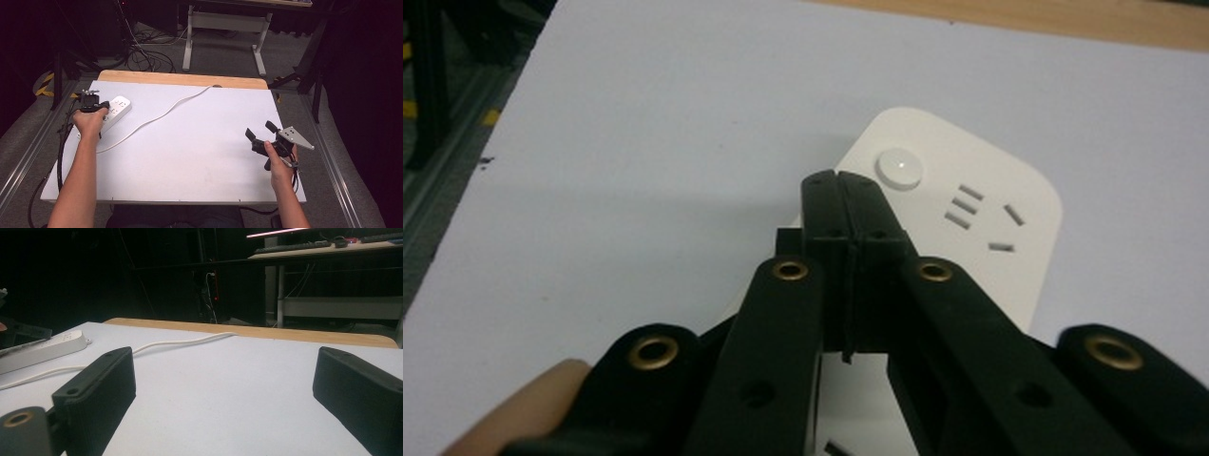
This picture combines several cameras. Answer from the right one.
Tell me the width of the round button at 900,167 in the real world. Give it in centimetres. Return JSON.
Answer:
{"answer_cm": 1.5}
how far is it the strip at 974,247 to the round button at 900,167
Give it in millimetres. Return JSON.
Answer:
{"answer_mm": 33}
